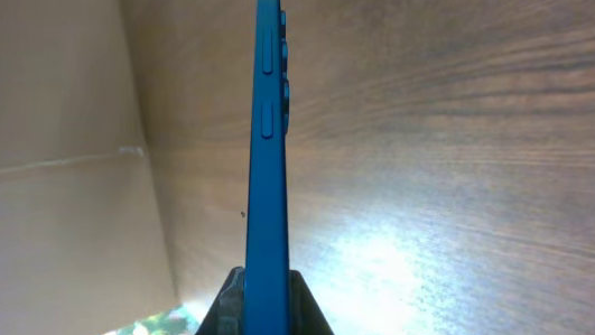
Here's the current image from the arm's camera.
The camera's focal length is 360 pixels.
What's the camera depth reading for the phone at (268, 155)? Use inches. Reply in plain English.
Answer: The phone at (268, 155) sits about 3.9 inches away.
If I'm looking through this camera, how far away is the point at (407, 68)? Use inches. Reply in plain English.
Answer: Estimated at 9.6 inches.
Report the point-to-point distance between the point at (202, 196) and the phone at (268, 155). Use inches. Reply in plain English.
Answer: About 21.1 inches.
